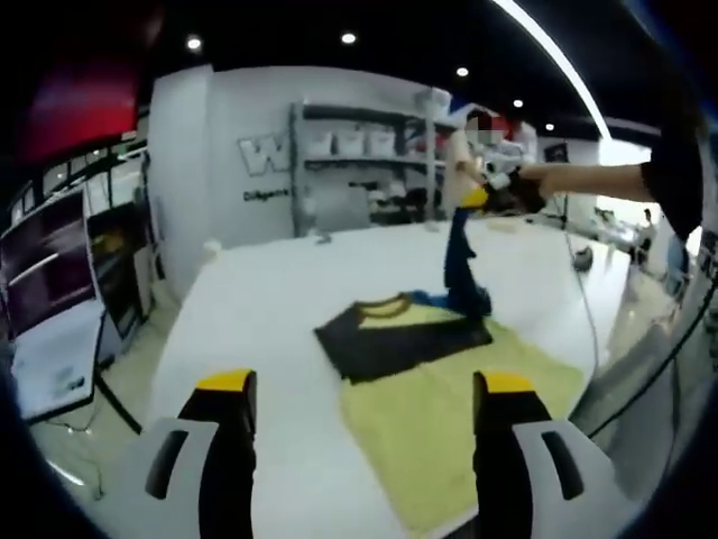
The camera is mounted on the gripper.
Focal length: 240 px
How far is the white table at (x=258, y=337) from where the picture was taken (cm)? The white table at (x=258, y=337) sits about 43.1 centimeters away.
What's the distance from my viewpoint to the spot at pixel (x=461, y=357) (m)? Close to 0.370 meters.
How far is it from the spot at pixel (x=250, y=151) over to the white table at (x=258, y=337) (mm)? Around 2555 millimeters, point to point.
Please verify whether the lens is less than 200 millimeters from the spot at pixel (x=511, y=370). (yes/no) no
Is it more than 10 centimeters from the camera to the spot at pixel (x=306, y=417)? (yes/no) yes
